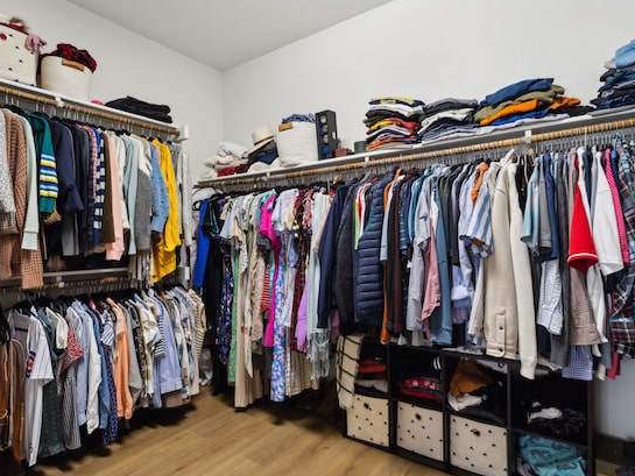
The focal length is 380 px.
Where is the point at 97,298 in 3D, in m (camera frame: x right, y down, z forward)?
(-1.39, 0.38, 2.44)

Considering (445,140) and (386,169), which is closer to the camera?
(445,140)

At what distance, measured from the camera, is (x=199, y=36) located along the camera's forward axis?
3.10m

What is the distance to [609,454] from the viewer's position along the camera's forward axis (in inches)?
73.5

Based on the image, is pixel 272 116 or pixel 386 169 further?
pixel 272 116

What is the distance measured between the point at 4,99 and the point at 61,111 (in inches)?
11.4

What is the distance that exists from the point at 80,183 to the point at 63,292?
2.75 ft

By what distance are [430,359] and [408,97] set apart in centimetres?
169

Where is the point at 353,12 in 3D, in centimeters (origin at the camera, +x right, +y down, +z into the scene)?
(26, -164, 275)

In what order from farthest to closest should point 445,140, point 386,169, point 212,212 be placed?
1. point 212,212
2. point 386,169
3. point 445,140

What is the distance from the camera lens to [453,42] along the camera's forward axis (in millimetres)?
2345

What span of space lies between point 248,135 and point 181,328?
1.89 meters

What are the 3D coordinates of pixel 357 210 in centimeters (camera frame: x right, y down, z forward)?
(21, -15, 200)

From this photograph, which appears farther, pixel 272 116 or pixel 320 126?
pixel 272 116

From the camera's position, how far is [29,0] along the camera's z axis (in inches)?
97.4

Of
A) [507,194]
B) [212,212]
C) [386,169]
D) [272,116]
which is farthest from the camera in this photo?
[272,116]

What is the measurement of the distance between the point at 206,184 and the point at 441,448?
105 inches

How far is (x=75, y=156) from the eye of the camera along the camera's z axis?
6.87 feet

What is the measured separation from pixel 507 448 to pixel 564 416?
30 cm

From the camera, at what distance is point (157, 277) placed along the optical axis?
251cm

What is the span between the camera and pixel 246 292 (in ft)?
8.51

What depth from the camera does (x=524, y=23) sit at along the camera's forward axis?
2.09 meters

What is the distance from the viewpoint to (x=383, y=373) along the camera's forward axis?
222 centimetres
